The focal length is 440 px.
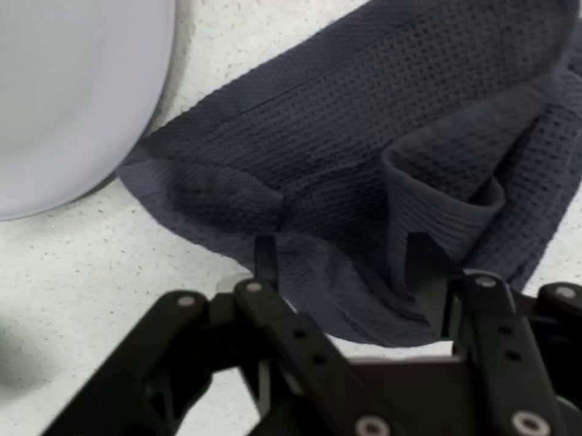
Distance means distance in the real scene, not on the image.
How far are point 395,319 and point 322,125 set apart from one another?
108mm

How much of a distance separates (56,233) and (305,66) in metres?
0.188

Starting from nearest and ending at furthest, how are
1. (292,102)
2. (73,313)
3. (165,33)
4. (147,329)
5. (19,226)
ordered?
(147,329), (165,33), (292,102), (19,226), (73,313)

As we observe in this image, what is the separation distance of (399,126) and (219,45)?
0.328 feet

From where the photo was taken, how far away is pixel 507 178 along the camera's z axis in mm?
212

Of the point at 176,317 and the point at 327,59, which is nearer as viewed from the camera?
the point at 176,317

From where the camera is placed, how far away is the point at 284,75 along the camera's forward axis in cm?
22.4

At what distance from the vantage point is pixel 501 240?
0.216 meters

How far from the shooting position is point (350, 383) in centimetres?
8.0

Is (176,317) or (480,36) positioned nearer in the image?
(176,317)

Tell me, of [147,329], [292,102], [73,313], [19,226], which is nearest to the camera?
[147,329]

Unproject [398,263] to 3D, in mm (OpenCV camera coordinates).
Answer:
(55, 23, 232)

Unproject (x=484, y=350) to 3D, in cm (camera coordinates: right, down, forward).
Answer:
(3.7, 2.6, 8.9)

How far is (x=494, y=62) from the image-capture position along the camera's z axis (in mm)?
213

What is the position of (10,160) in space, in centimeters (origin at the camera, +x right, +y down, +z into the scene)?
(-16.0, -3.3, 24.2)

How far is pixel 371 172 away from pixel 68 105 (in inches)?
6.53

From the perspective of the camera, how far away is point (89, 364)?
1.114 feet

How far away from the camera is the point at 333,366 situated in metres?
0.084

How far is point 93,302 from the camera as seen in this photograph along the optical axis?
0.307 m

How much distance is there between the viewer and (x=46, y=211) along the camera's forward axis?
0.875 ft

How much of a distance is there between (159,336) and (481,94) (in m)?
0.189

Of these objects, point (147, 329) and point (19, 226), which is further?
point (19, 226)

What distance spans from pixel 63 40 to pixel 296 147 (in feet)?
0.421
